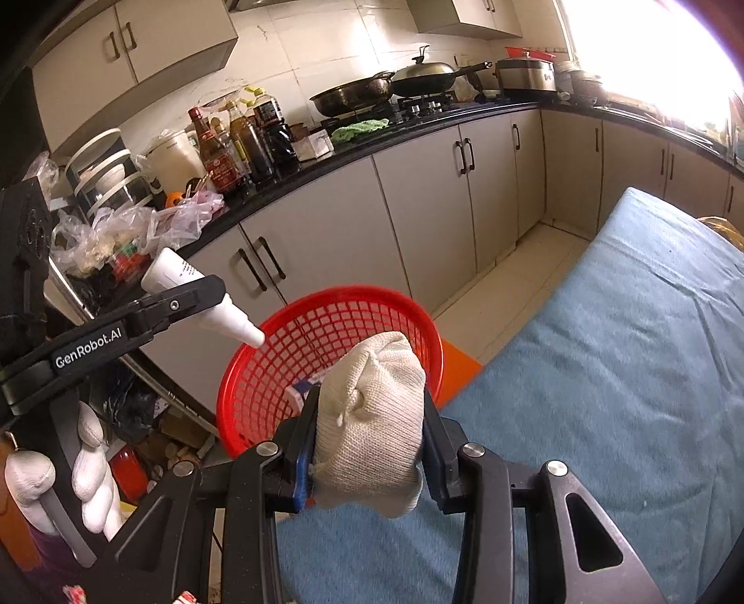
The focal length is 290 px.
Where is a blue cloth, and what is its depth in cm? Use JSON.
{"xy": [605, 372], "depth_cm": 15.3}
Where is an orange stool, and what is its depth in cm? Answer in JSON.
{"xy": [458, 370], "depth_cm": 40.4}
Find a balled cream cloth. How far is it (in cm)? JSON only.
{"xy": [372, 418], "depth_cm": 8.3}
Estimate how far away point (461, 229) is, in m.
1.044
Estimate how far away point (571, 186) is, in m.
1.155
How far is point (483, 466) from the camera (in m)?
0.065
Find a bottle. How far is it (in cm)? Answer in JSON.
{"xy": [225, 316], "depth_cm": 17.1}
